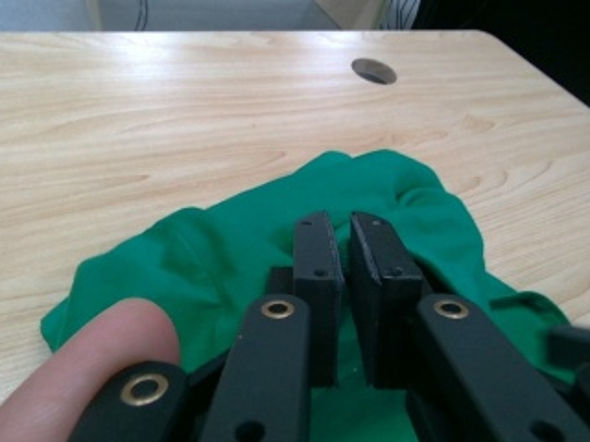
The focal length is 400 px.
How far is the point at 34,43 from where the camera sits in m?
0.33

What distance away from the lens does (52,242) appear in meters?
0.22

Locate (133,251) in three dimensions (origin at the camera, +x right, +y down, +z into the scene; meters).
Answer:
(-0.082, 0.015, 0.204)

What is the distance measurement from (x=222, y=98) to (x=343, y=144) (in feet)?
0.35

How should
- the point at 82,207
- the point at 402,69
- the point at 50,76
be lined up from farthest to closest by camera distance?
the point at 402,69 → the point at 50,76 → the point at 82,207

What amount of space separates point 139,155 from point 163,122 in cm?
4.0

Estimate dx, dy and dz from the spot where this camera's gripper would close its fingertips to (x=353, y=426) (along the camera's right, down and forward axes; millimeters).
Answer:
(14, 87, 69)

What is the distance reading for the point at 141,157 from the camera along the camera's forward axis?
26.9cm

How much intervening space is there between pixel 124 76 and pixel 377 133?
0.696 ft

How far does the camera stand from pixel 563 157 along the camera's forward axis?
381 mm

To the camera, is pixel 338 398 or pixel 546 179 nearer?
pixel 338 398

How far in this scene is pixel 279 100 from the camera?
0.35 meters

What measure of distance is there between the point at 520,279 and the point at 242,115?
238mm

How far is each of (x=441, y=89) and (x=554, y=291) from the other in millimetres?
244

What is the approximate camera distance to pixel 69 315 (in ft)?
0.58

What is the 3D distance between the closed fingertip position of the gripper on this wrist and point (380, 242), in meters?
0.02

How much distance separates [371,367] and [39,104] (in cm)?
30.1

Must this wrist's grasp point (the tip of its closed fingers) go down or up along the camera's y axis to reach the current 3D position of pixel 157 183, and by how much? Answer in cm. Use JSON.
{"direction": "up", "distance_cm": 3.2}

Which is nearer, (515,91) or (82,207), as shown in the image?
(82,207)

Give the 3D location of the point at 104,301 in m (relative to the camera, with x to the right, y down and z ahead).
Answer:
(-0.088, 0.037, 0.186)

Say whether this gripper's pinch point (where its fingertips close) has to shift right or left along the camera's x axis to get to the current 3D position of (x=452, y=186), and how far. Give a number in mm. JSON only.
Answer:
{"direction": "right", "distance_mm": 114}

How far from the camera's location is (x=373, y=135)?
34.1cm

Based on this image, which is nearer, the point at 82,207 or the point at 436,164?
the point at 82,207

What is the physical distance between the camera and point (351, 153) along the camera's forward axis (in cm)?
31.8

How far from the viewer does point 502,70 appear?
484 mm

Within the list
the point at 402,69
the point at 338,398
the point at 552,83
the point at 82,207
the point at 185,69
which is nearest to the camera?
the point at 338,398

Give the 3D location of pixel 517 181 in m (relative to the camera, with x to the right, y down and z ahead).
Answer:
(0.193, -0.034, 0.341)
